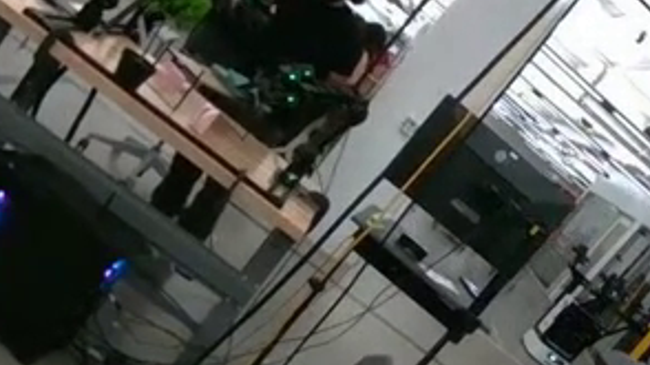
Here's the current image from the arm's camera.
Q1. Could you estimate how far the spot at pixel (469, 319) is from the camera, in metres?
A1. I'd estimate 2.291 m.

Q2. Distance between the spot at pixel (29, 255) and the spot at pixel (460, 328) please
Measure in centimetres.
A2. Just about 136.8 cm.

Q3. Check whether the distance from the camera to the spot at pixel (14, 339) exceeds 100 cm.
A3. Yes

